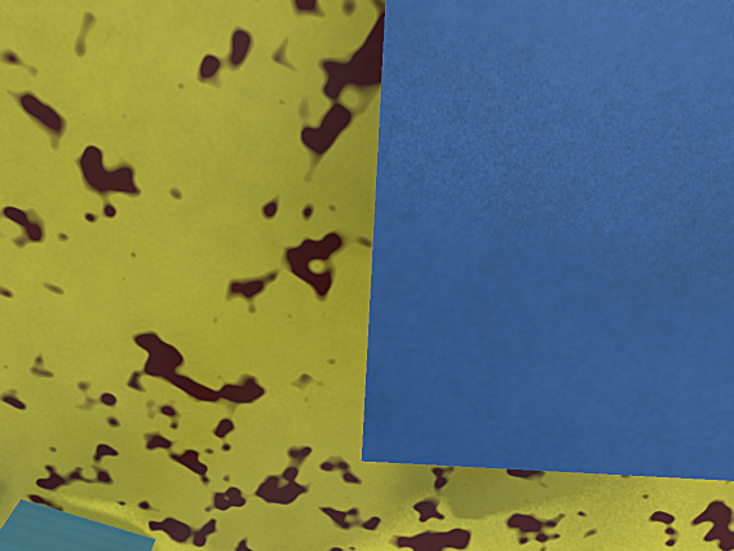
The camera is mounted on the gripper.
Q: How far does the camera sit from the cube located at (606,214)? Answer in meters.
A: 0.047 meters
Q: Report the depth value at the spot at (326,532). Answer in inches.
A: 5.2 inches
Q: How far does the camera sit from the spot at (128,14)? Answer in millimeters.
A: 86 millimeters
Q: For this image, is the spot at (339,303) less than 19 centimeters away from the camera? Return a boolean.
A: True
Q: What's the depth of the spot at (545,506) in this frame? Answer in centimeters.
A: 12.6 centimeters
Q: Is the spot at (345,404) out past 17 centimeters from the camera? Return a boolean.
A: False
